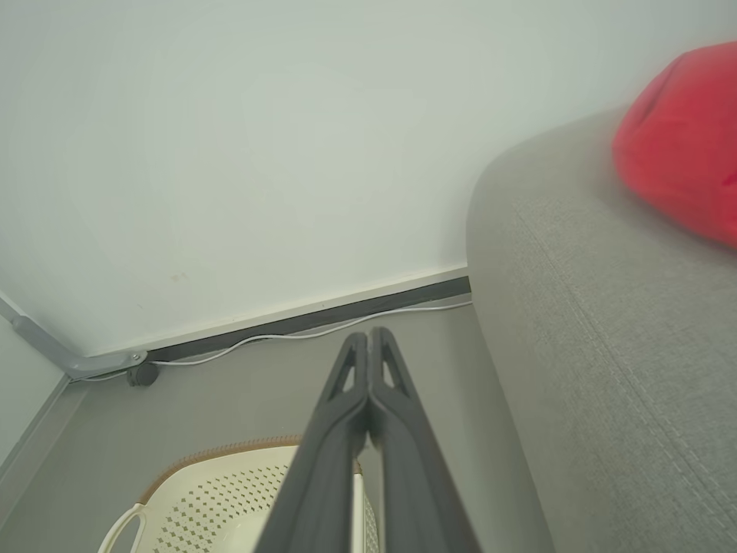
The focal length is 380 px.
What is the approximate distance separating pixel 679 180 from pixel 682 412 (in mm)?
138

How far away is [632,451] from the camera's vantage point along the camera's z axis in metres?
0.190

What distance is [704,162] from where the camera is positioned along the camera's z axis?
0.216 metres

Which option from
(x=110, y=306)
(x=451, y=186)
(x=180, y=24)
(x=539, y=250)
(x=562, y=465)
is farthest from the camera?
(x=110, y=306)

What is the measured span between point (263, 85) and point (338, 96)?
110mm

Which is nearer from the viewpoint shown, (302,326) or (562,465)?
(562,465)

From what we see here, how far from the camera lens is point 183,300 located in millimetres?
811

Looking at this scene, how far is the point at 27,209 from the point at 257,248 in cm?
41.5

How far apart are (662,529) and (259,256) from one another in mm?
700

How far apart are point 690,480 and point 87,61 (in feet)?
2.542

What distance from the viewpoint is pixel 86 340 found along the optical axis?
878mm

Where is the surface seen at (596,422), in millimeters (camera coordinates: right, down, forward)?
(134, 86, 217)

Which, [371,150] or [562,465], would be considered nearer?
[562,465]

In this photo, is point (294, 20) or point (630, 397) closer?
point (630, 397)

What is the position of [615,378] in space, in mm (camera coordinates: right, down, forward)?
(142, 59, 214)

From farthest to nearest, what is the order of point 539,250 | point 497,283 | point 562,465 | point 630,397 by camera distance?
point 497,283 > point 539,250 > point 562,465 > point 630,397

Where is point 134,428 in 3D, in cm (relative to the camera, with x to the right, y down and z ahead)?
(-49.6, 32.0, 76.3)

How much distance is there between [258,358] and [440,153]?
558 mm

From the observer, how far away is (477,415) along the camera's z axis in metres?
0.570

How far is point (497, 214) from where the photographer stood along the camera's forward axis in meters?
0.408

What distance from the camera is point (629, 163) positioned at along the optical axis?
0.894 ft

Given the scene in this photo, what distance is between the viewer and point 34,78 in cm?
54.7

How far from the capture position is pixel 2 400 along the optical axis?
0.714m
